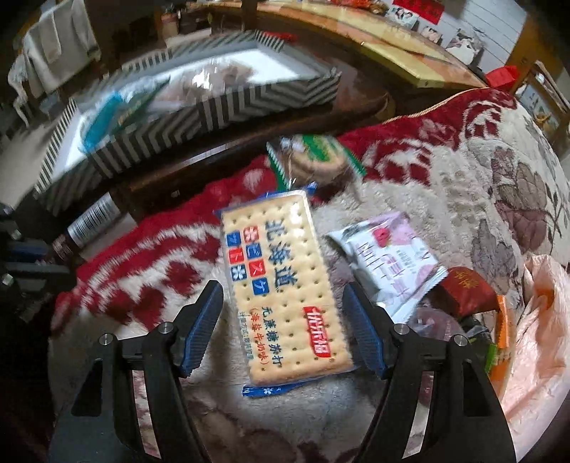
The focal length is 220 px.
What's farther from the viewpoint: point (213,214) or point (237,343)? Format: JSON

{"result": "point (213,214)"}

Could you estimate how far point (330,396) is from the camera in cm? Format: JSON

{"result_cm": 11.0}

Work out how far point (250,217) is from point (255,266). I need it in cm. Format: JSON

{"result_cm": 3.0}

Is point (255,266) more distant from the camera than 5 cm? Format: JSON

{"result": true}

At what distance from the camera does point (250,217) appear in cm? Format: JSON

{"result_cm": 13.1}

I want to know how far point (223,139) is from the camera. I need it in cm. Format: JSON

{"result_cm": 17.3}

